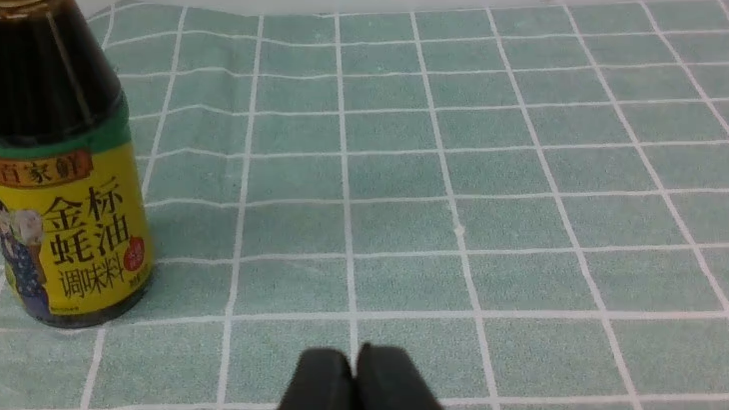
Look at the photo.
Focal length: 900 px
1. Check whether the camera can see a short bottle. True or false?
true
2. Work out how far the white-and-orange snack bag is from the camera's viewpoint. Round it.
not in view
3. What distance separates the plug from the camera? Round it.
not in frame
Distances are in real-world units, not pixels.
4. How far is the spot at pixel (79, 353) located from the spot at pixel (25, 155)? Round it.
approximately 9 centimeters
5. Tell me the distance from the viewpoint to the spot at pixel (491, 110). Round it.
approximately 49 centimeters
